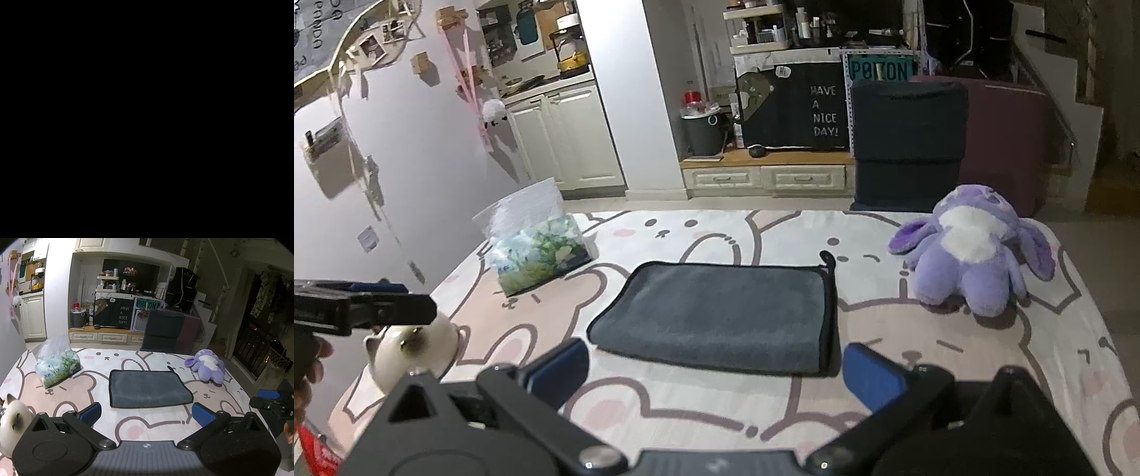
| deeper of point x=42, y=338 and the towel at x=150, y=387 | point x=42, y=338 |
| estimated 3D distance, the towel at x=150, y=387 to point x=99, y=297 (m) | 1.89 |
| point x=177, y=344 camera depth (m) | 2.13 |
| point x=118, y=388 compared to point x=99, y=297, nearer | point x=118, y=388 |
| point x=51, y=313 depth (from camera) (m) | 1.63 |
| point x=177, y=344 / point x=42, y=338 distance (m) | 2.35 |
